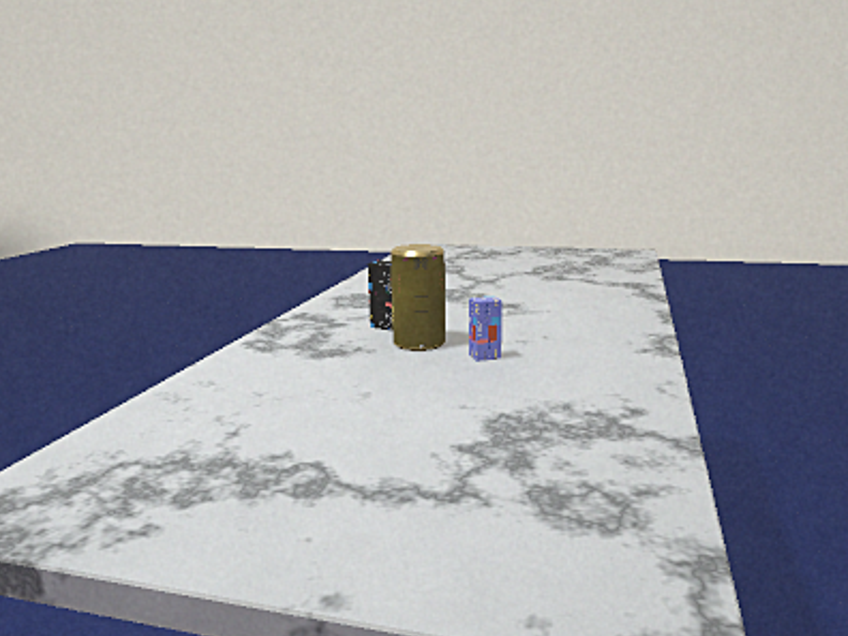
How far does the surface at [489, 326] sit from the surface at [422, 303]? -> Approximately 8.6 cm.
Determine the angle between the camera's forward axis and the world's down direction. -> Approximately 75 deg.
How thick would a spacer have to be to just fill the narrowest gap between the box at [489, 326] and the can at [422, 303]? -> Approximately 4.6 cm.
